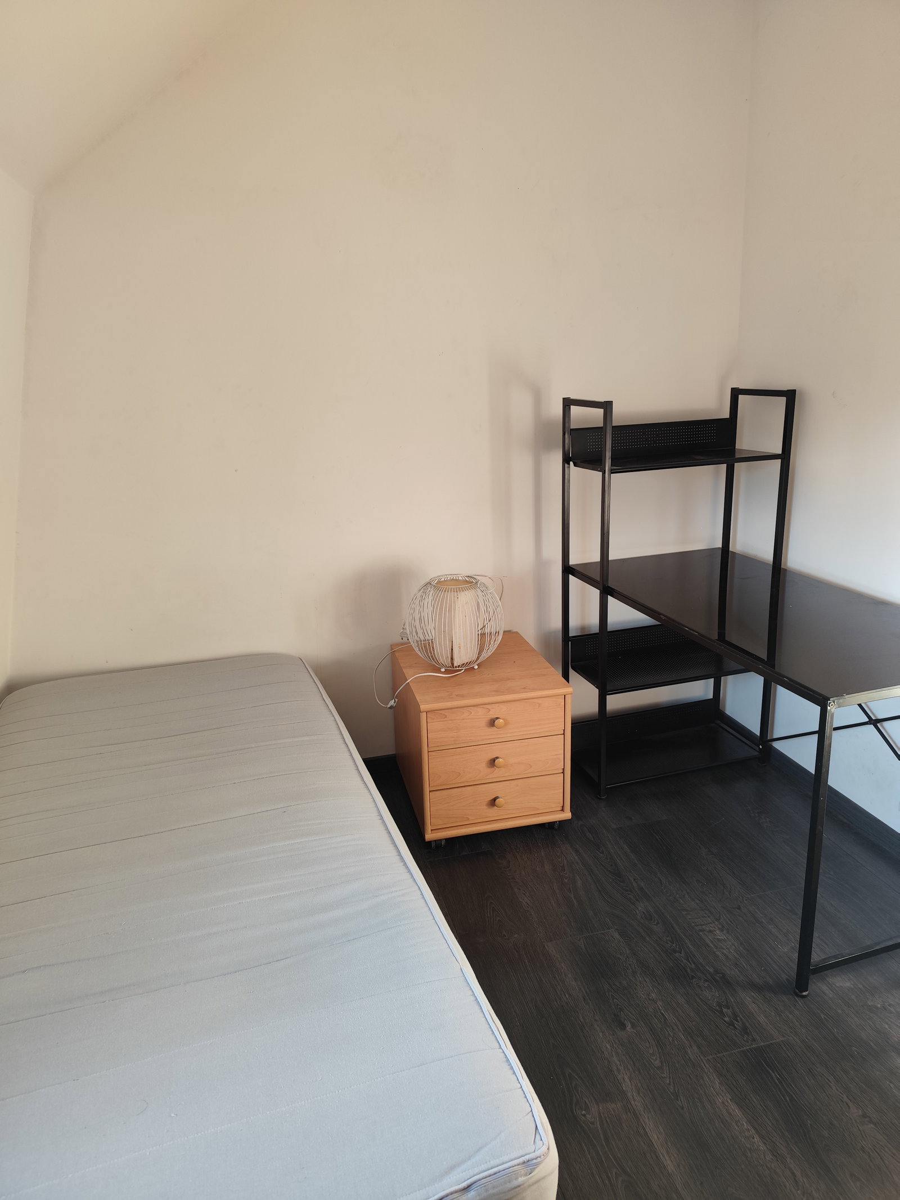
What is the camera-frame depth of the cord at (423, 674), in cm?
258.9
